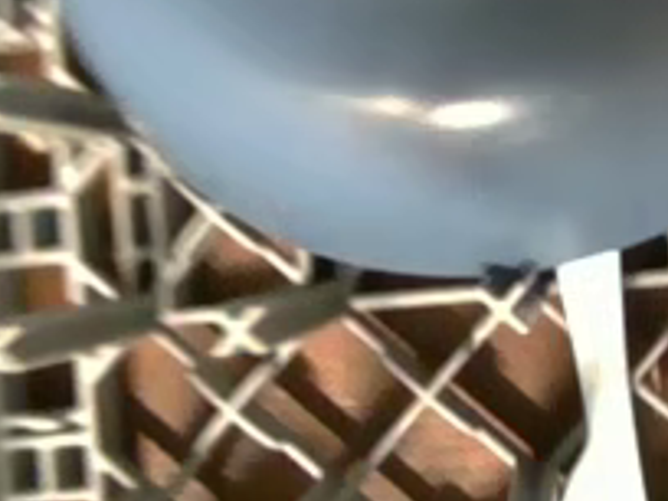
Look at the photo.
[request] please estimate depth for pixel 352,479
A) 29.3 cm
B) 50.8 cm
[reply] A
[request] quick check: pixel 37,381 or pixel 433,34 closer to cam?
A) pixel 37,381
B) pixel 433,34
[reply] B
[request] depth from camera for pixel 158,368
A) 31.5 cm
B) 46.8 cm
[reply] A
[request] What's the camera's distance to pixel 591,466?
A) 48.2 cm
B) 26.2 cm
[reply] B
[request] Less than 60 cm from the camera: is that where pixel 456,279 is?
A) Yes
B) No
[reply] A
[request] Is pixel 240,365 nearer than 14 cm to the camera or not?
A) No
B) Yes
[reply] A
